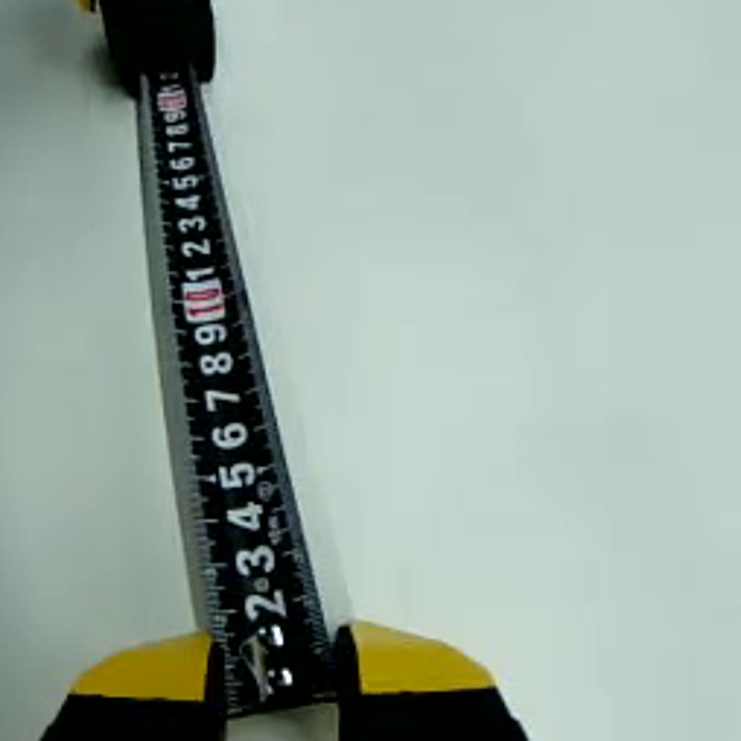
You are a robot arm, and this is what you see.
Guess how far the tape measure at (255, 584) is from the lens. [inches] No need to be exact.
5 inches
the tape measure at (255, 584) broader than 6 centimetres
No
